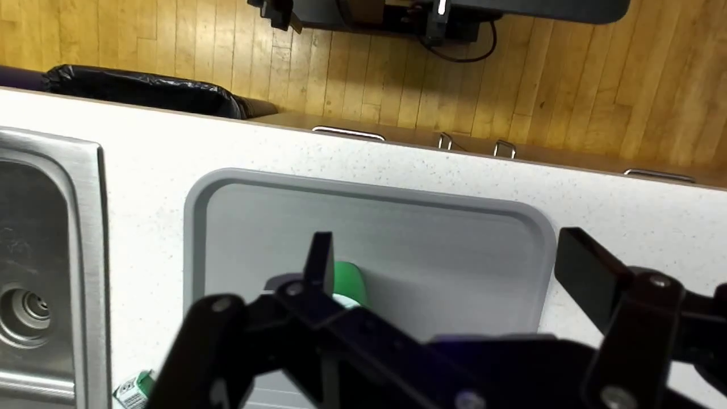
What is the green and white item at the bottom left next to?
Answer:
The metal sink
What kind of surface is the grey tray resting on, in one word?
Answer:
Countertop
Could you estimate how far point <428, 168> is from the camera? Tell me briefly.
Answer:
It's about 45.3 centimetres away.
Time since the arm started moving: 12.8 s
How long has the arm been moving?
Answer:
12.8 seconds
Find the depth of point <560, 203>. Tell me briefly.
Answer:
The camera is 45.9 centimetres from point <560, 203>.
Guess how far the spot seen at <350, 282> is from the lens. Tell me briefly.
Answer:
The camera is 44.8 centimetres from the spot seen at <350, 282>.
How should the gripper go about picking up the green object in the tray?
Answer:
Close the jaws gently around its sides and lift it straight up so it isn't crushed or knocked over.
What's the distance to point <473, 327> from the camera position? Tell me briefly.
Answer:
Roughly 49.7 centimetres.
